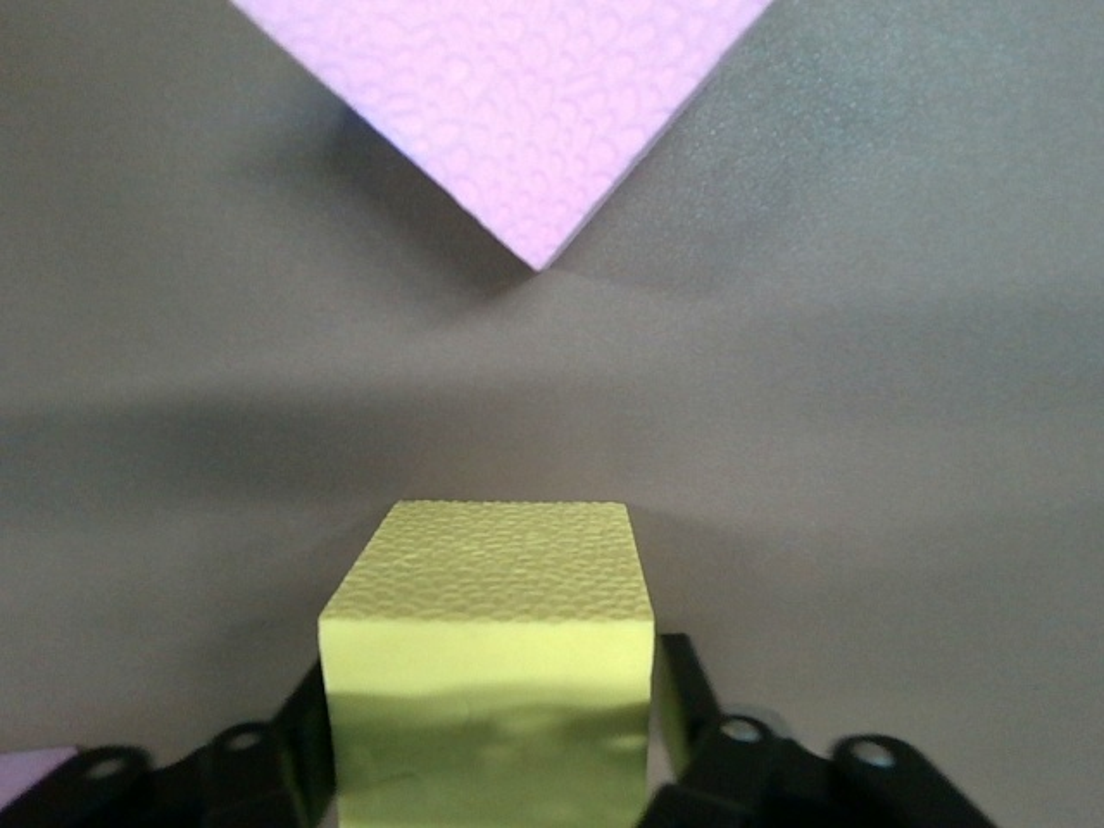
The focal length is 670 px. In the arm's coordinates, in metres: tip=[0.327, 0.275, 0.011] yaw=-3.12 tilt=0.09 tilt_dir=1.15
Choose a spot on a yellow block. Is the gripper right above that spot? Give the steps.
Yellow block: at (492, 682)
Where the gripper would land: (512, 659)
Offset right in the picture ≈ 0.002 m
Offset up in the picture ≈ 0.024 m (measured in the arm's xy plane; from this camera angle, the point appears below the landing spot)
Picture right, in the arm's axes = (cos(yaw), sin(yaw)) = (cos(-3.12), sin(-3.12)) = (-1.000, -0.022)
Picture up, in the arm's axes = (-sin(yaw), cos(yaw)) = (0.022, -1.000)
Move = offset right * picture right + offset up * picture up = 0.002 * (-1.000, -0.022) + 0.024 * (0.022, -1.000) = (-0.001, -0.024) m
Target = tip + move = (0.327, 0.275) + (-0.001, -0.024) = (0.326, 0.251) m
Length of the move = sqrt((-0.001)^2 + (-0.024)^2) = 0.024 m
Lined up (within 0.02 m)? 0.024 >= 0.02, so no
